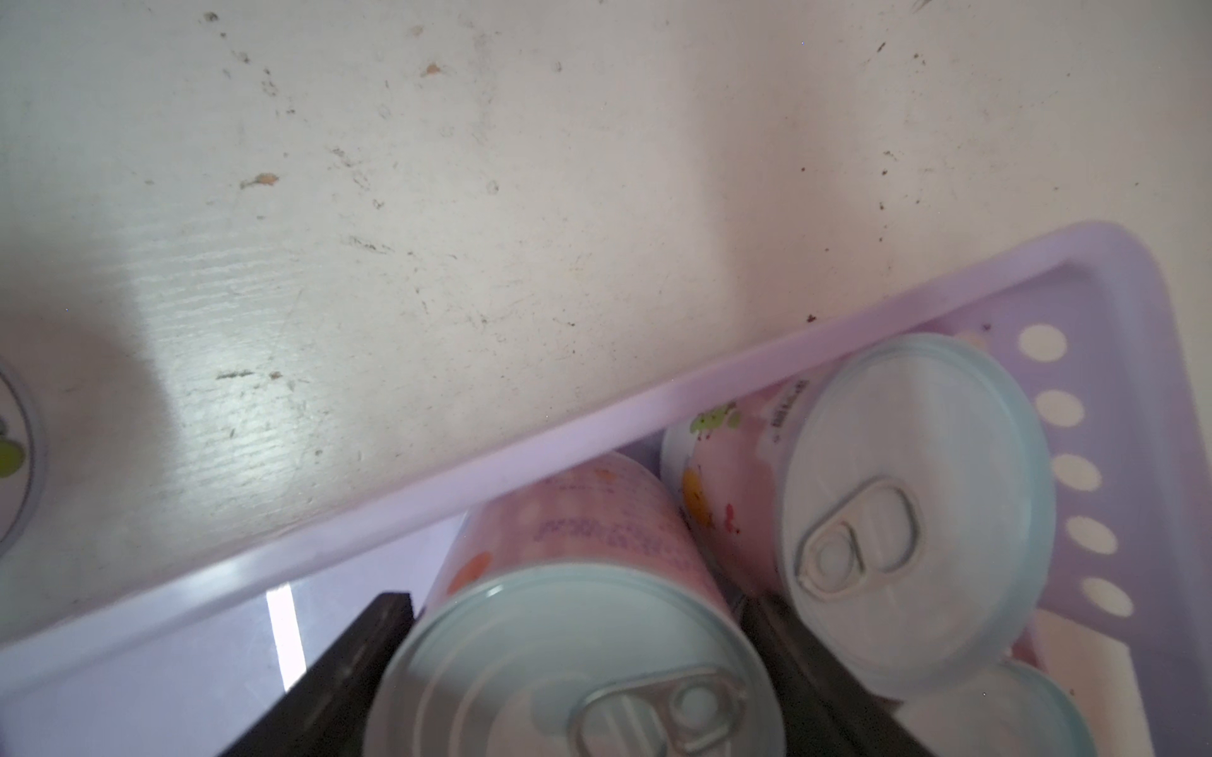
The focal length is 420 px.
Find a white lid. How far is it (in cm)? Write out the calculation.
Position in the image: (919, 492)
Edge pixels: (916, 334), (916, 693)
Size in pixels = 693 - 334 = 359 px
Actual size ~ 7.4 cm
Distance = focal length * actual size / size in pixels = 420 * 7.4 / 359 = 8.7 cm
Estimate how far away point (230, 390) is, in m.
0.130
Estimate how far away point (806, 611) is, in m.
0.088
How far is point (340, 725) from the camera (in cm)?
7.4
